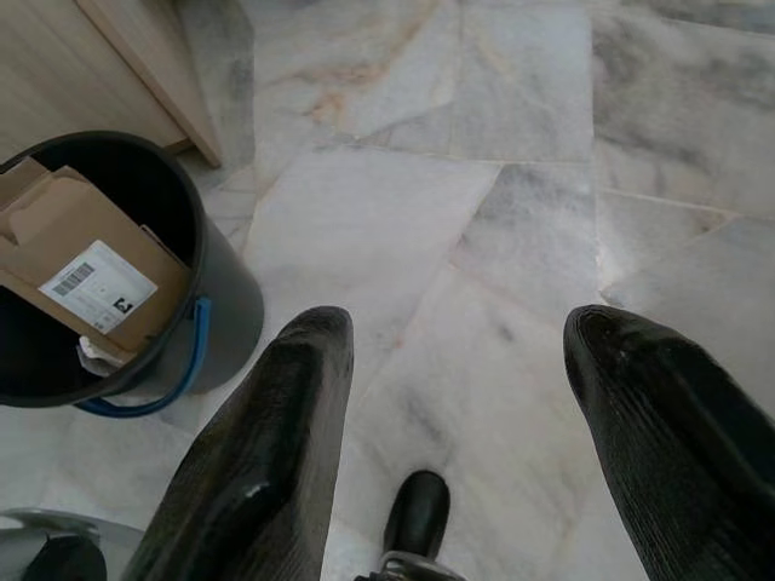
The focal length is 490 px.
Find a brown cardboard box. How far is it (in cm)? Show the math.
Location: (76, 259)
Edges: (44, 310), (113, 203)
Span in pixels = sqrt((113 - 44)^2 + (310 - 203)^2) = 127 px
True span: about 13.3 cm
Depth = focal length * true span / span in pixels = 490 * 13.3 / 127 = 51.3 cm
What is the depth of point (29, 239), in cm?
48.7
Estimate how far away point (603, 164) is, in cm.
73.3
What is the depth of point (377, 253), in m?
0.726
